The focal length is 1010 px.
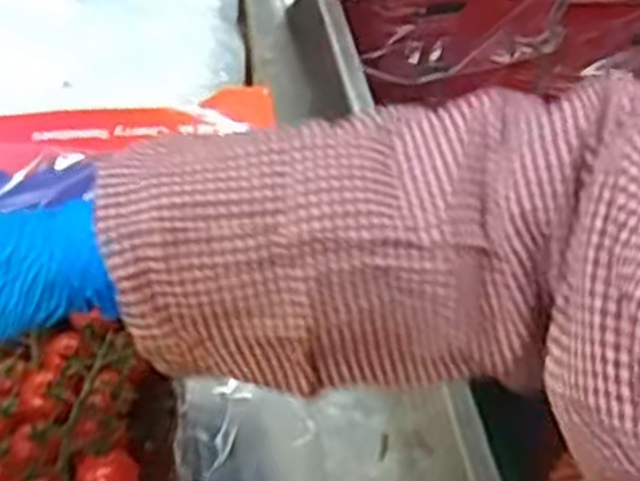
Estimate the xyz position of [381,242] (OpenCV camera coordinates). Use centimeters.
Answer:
(2.2, 0.0, 38.1)

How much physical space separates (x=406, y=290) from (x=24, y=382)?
205 mm

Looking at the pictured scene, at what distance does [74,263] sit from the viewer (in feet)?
1.27

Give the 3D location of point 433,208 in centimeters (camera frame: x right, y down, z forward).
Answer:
(4.2, -1.3, 38.7)

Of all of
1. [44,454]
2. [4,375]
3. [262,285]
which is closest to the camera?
[262,285]

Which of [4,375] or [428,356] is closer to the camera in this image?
[428,356]

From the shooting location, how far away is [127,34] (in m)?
0.78

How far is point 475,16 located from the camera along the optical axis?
3.621 feet

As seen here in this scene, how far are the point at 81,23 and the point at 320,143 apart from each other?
44.8 centimetres

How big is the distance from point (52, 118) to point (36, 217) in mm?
317

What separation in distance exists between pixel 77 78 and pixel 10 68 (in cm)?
5.2

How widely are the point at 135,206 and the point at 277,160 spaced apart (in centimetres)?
5.8

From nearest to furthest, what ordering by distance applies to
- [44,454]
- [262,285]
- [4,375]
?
[262,285] < [44,454] < [4,375]

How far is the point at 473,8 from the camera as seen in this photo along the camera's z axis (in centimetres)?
109.4

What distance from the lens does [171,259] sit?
38.3cm

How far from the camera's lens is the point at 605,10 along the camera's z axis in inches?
44.84

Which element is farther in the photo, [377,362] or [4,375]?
[4,375]

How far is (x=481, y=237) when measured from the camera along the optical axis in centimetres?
38.8

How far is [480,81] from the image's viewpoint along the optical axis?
43.91 inches

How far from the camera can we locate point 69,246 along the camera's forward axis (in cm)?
38.9

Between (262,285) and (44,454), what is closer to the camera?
(262,285)

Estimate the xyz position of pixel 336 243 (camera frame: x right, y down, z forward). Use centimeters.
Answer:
(0.6, 0.1, 38.2)

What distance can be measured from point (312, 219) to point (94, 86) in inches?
16.63
